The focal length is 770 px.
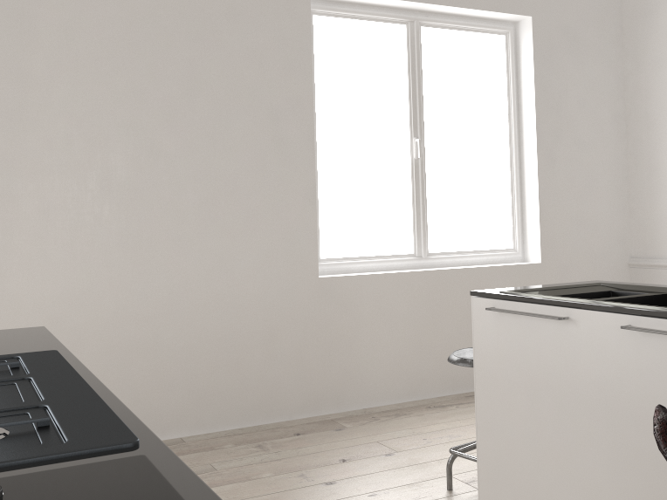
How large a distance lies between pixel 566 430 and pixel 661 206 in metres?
3.69

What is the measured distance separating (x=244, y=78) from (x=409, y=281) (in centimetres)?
165

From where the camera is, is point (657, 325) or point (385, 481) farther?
point (385, 481)

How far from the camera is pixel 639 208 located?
18.9 feet

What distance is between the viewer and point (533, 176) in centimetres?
549

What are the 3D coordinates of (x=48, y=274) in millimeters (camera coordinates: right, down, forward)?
(-1471, 124, 4040)

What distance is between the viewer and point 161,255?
4.29 meters

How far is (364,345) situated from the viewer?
4.86m

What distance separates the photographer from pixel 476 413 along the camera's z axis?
111 inches

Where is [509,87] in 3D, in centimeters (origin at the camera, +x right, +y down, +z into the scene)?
(129, -119, 555)

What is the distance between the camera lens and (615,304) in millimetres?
2251

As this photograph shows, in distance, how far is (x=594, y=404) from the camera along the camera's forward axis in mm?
2300

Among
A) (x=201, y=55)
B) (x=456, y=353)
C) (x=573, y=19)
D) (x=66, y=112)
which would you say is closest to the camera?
(x=456, y=353)

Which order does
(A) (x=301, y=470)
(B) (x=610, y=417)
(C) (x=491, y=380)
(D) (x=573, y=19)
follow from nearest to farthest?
(B) (x=610, y=417) < (C) (x=491, y=380) < (A) (x=301, y=470) < (D) (x=573, y=19)

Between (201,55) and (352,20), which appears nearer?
(201,55)

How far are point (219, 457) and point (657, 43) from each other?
165 inches

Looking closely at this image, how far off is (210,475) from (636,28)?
174 inches

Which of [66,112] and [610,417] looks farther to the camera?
[66,112]

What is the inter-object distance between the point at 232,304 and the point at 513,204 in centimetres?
228

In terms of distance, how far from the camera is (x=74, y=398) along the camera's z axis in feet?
3.95

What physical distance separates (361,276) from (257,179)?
905 mm

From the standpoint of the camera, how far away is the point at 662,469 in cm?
209

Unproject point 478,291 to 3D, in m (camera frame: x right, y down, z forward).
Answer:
(0.52, 0.15, 2.78)
